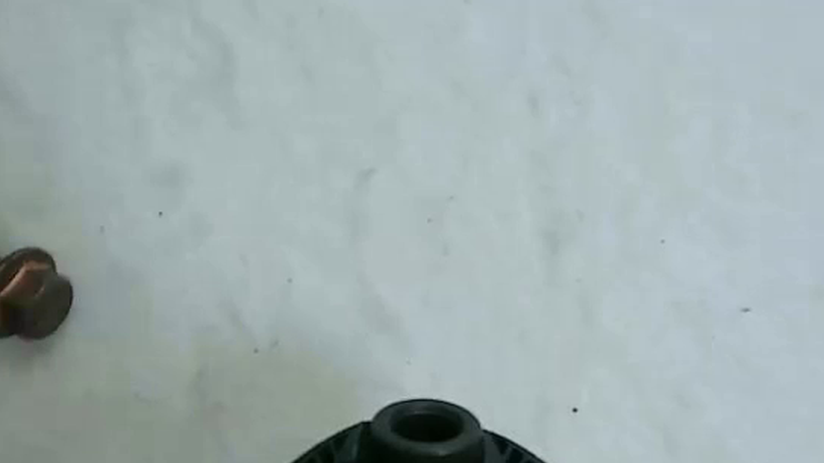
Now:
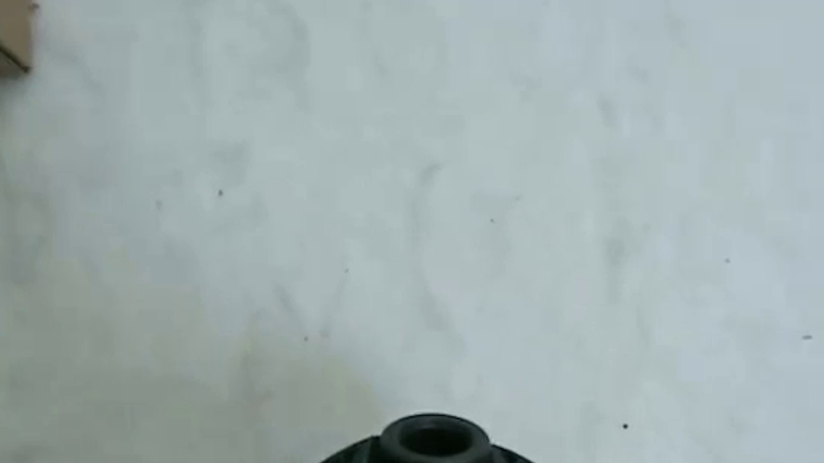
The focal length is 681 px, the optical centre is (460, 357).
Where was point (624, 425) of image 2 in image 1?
[574, 409]
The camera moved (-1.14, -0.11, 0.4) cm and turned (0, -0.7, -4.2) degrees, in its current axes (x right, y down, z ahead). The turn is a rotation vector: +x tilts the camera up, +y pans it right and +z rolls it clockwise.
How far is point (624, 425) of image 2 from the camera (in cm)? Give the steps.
Same point in image 1: (574, 409)
Lens distortion: small
With the camera's turn undone = (574, 409) rotated by (0, 0.7, 4.2) degrees = (578, 418)
Parallax in x = 578 − 624 = -46 px
Pixels from centre = 578 − 460 = 118 px
Depth = (focal length × move right − pixels from centre × move ahead) ÷ parallax = (681 × (-1.14) − 118 × 0.4) ÷ (-46) = (-776.34 − 47.2) ÷ (-46) = -823.54 ÷ (-46) = 17.9 cm
